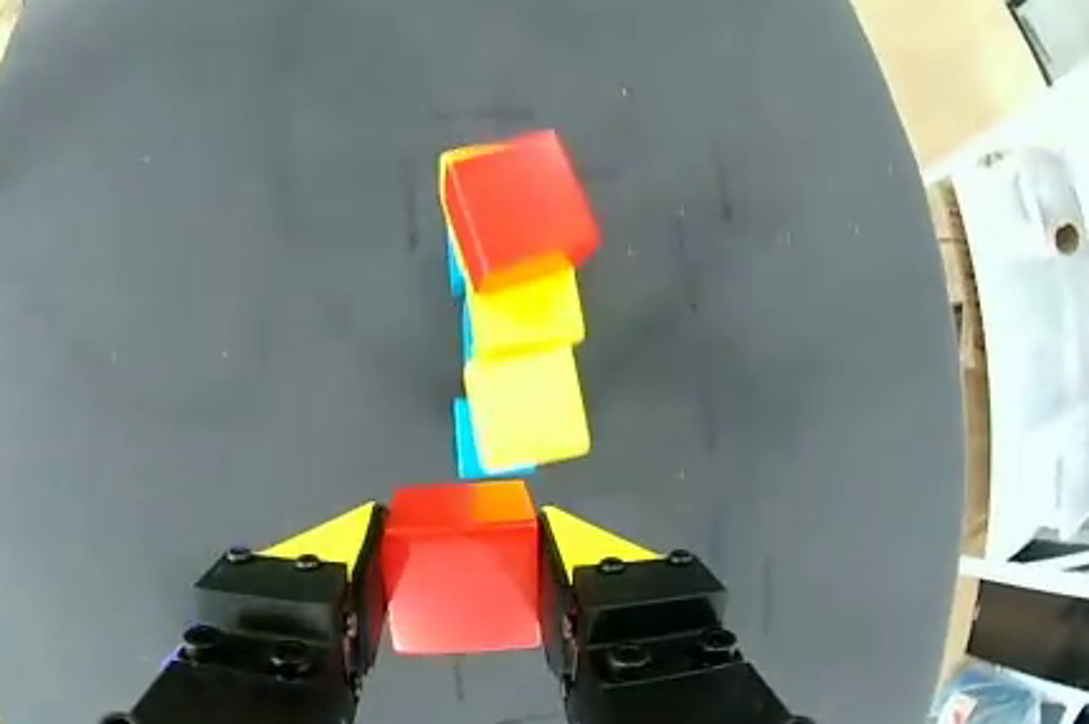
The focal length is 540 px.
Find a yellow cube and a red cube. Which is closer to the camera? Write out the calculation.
Yellow cube: at (528, 411), depth: about 14.7 cm
Red cube: at (522, 221), depth: about 12.5 cm
Compare the depths: 12.5 < 14.7
Closer to the camera: red cube
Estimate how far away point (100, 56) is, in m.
0.257
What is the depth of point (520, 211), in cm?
12.6
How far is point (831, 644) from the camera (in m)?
0.220
